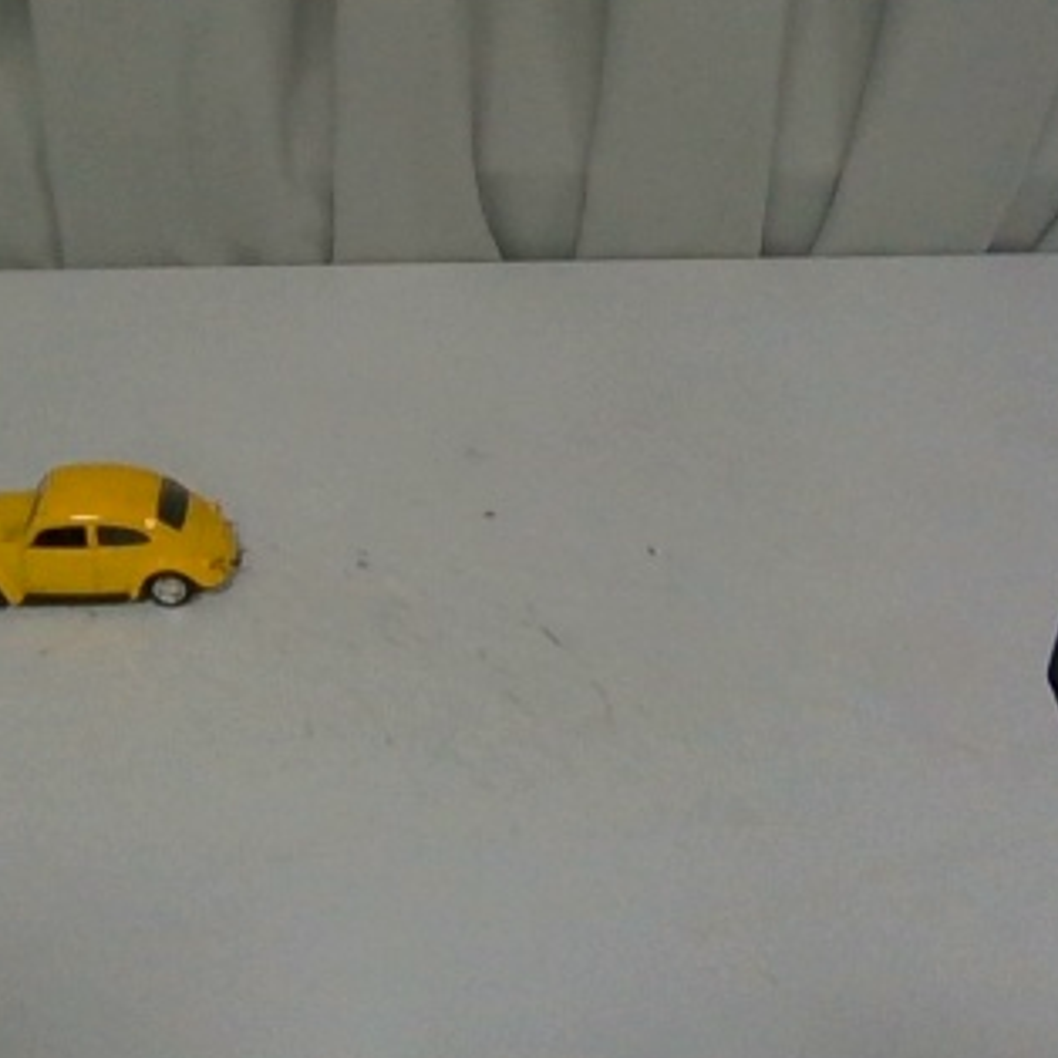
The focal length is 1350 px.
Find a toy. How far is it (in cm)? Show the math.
Location: (112, 530)
Edges: (88, 463), (93, 598)
Size in pixels = √((93 - 88)² + (598 - 463)²) = 135 px
Actual size ≈ 4.7 cm
Distance from the camera = focal length × actual size / size in pixels = 1350 × 4.7 / 135 = 47.0 cm
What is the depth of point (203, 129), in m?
0.63
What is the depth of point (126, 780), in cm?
42.1
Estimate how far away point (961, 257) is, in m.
0.69
